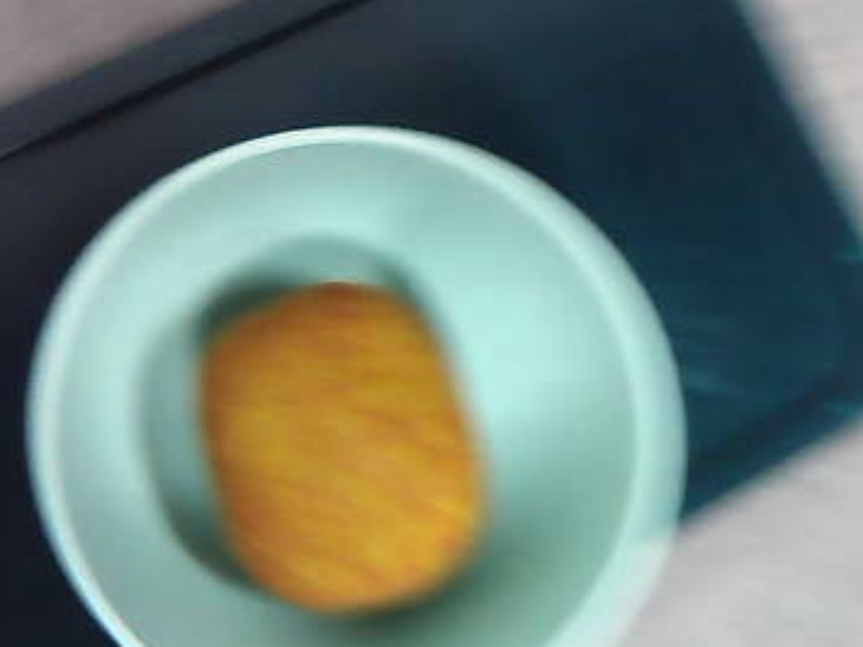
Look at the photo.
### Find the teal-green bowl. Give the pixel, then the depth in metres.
(596, 324), 0.232 metres

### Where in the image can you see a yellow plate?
I don't see any yellow plate in this image.

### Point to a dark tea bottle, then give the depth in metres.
I'd need a view that shows the dark tea bottle, and this one doesn't.

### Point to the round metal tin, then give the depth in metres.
I don't see any round metal tin in this image.

